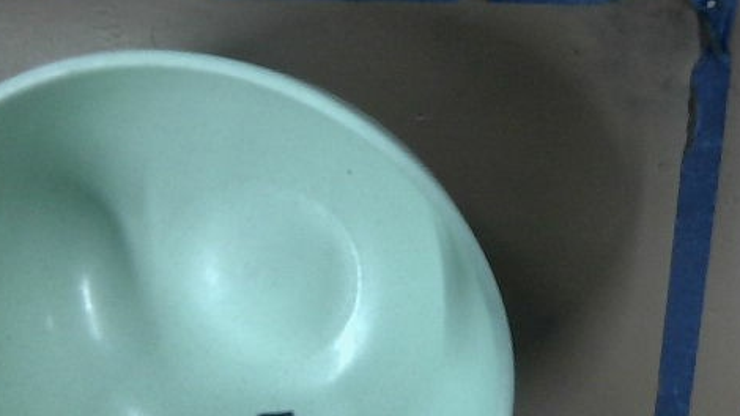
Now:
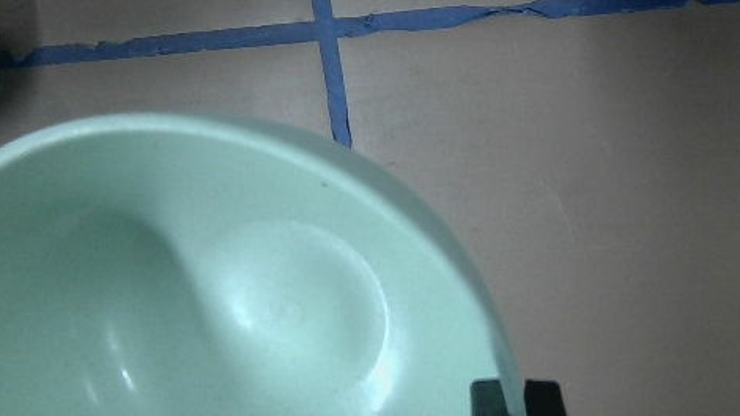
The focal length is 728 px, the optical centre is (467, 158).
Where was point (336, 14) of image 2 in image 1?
out of view
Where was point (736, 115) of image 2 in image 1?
[533, 201]
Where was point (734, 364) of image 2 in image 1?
out of view
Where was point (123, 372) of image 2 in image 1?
out of view
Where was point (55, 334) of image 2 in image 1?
out of view
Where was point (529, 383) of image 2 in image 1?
on the gripper
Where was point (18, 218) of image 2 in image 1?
out of view
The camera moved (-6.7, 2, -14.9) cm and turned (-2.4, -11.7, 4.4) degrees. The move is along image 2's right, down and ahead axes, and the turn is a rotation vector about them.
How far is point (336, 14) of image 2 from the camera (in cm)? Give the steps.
Same point in image 1: out of view, so can't triangulate
Depth by eye ≈ 36.0 cm
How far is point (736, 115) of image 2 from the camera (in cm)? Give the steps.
Same point in image 1: (533, 201)
Lens distortion: small
Without the rotation = (533, 201) rotated by (2.4, 11.7, -4.4) degrees = (690, 160)
Disparity in x = 690 - 736 = -46 px
Pixels from centre = 690 - 467 = 223 px
Depth = (focal length · move right - pixels from centre · move ahead) / disparity = (728 · (-6.7) - 223 · (-14.9)) / (-46) = (-4877.6 - (-3322.7)) / (-46) = -1554.9 / (-46) = 33.8 cm
